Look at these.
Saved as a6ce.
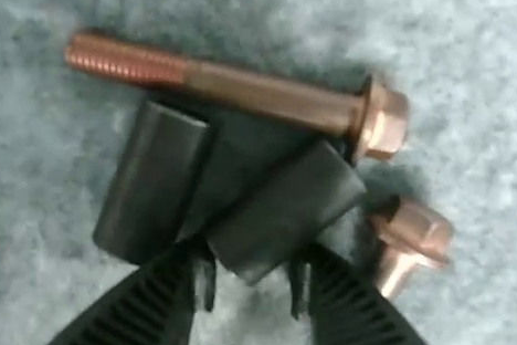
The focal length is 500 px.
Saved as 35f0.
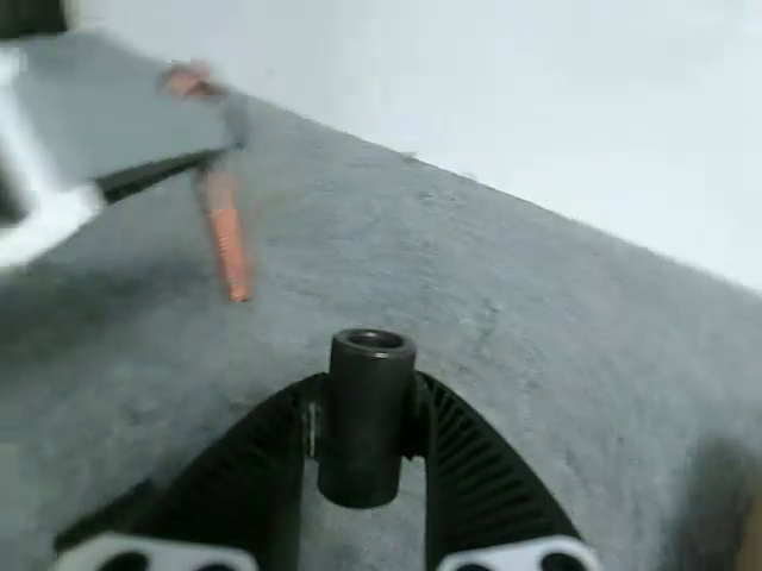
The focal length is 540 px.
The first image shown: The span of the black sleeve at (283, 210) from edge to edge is 1.8 centimeters.
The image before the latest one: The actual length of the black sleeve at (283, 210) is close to 3.8 centimeters.
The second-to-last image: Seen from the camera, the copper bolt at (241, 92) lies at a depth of 11.5 centimeters.
